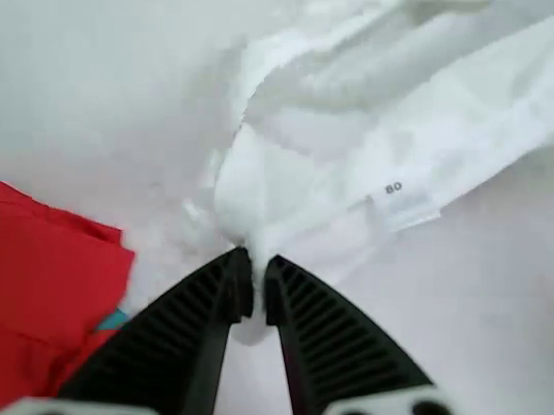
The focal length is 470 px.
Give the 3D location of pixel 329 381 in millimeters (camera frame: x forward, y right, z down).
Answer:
(86, 10, 32)

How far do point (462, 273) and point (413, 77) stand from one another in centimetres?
11.0

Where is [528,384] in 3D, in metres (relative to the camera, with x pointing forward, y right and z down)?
(0.267, 0.143, 0.100)

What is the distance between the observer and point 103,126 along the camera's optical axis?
0.881 feet

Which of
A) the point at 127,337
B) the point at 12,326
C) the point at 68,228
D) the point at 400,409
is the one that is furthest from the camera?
the point at 68,228

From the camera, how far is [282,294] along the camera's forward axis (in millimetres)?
115

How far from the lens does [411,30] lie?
0.24m

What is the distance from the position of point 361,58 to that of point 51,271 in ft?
0.65

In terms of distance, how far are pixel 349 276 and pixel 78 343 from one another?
0.15 m

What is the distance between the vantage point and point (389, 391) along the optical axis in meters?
0.08

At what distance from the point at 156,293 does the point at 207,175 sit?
0.08 meters

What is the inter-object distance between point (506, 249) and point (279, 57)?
16.0 cm

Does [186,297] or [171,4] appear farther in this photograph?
[171,4]

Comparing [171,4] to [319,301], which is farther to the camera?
[171,4]

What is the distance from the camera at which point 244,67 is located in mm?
246

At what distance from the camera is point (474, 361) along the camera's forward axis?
26.8 cm

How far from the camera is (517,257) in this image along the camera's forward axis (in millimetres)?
254

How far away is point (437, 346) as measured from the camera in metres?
0.27

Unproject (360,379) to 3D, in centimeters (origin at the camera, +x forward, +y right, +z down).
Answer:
(8.6, 1.5, 3.1)

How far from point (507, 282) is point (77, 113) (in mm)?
259

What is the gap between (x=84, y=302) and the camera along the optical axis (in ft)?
0.83

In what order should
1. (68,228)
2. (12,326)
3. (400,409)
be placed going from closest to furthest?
(400,409), (12,326), (68,228)

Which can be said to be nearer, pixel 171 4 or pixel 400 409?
pixel 400 409
